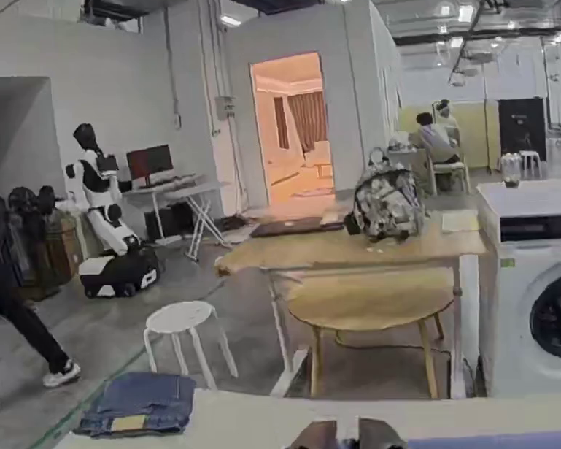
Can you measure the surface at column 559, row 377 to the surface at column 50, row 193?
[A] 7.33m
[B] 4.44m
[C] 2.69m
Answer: [B] 4.44m
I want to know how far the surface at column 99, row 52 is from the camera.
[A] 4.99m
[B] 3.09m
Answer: [A] 4.99m
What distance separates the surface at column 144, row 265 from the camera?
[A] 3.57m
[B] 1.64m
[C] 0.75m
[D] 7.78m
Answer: [A] 3.57m
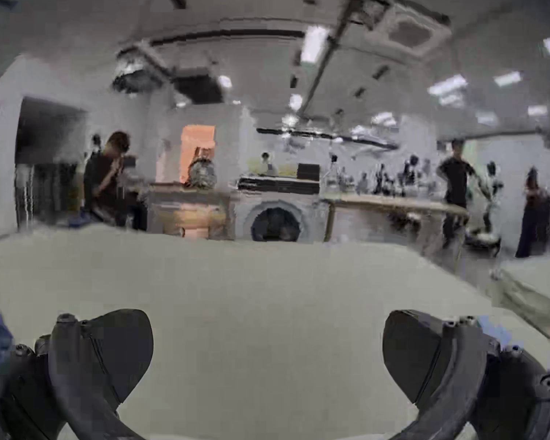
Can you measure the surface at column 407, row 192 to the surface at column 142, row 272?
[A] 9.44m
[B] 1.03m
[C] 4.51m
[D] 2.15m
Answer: [C] 4.51m
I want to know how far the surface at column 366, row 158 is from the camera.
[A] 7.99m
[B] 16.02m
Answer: [A] 7.99m
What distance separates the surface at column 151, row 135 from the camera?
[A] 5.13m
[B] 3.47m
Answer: [A] 5.13m
